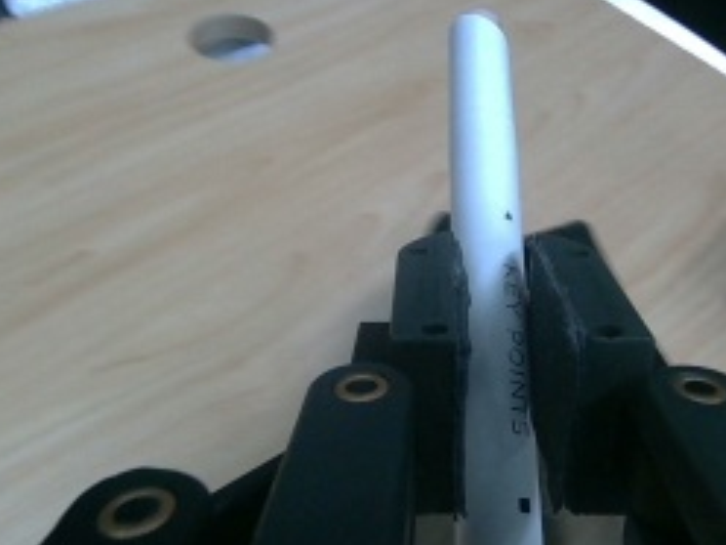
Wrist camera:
Determine the distance from the white pen located at <487, 212> to the surface at <613, 51>. (Unit: cm) Return JSON.
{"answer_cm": 35.9}

For the log: distance between the surface at <680, 435> and the surface at <103, 186> (cm)? Return JSON.
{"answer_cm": 31.2}

Is the white pen located at <487, 212> less than 5 centimeters from the camera? Return JSON.
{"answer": false}

